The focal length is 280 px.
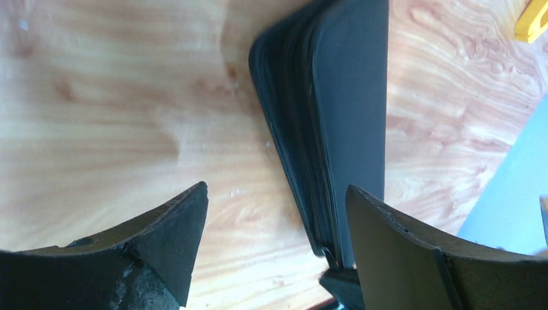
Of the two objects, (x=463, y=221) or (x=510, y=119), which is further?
(x=463, y=221)

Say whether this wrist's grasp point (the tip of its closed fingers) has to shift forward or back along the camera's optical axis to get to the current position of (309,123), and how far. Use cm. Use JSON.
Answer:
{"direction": "forward", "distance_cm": 2.3}

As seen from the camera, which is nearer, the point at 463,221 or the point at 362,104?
the point at 362,104

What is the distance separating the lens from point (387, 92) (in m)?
0.249

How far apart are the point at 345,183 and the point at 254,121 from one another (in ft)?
0.268

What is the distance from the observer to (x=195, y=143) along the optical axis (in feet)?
0.543

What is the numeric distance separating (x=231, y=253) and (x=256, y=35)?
0.549 feet

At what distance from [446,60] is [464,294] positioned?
0.947 ft

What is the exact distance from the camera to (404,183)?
0.364 m

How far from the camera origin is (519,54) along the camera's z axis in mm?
383

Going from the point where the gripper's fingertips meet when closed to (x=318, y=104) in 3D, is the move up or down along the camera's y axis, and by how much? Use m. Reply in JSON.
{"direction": "up", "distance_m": 0.049}

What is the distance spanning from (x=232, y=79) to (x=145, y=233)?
0.342ft

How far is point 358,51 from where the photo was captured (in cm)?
18.4

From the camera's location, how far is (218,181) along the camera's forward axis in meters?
0.188

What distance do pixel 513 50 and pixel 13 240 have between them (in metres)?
0.527

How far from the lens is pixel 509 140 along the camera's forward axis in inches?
22.09

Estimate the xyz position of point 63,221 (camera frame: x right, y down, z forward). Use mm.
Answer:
(-111, 33, 142)

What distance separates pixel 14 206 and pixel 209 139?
0.096 m

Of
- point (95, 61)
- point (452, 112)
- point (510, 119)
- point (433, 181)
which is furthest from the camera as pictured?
point (510, 119)

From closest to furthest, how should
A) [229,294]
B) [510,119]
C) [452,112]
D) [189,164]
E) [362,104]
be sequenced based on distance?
[189,164] → [362,104] → [229,294] → [452,112] → [510,119]

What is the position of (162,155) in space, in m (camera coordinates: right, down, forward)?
(-0.066, -0.001, 0.157)

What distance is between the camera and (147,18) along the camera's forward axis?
12.3cm

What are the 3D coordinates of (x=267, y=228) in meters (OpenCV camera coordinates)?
(-0.010, 0.062, 0.242)

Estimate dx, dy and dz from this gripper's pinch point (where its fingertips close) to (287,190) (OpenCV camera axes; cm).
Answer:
(0.8, 1.0, 8.4)

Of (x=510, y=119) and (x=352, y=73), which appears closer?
(x=352, y=73)

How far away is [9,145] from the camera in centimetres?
11.6

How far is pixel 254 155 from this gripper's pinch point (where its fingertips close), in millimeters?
53
